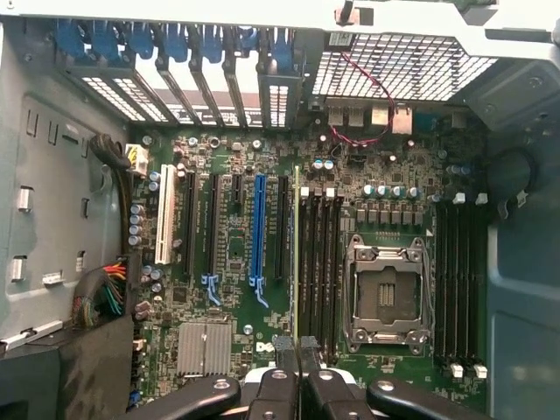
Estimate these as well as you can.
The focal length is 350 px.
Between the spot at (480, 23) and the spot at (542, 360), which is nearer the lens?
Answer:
The spot at (542, 360).
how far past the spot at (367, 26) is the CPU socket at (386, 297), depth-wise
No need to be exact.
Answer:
About 14 cm.
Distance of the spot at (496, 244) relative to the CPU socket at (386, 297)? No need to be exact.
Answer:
About 11 cm.
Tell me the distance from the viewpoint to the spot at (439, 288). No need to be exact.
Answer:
About 30 cm.
